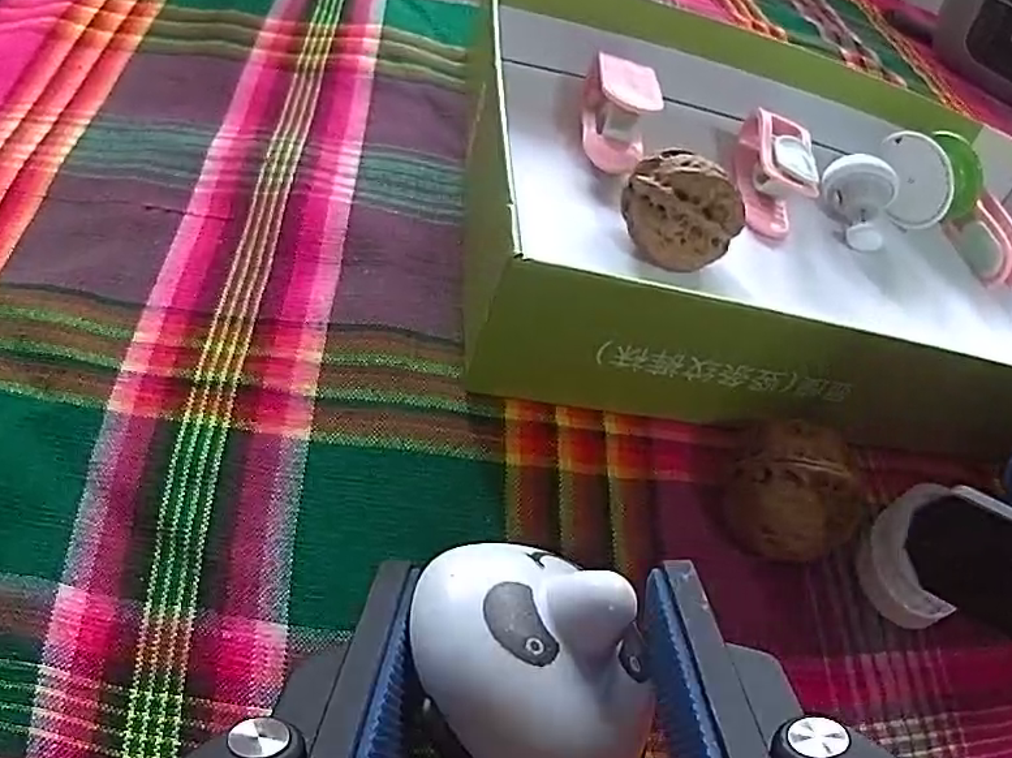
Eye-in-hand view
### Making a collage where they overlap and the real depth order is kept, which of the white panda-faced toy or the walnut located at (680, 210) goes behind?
the walnut

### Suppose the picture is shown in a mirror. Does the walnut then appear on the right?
no

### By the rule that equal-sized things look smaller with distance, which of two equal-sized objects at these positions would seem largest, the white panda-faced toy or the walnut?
the white panda-faced toy

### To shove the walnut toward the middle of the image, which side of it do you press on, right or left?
right

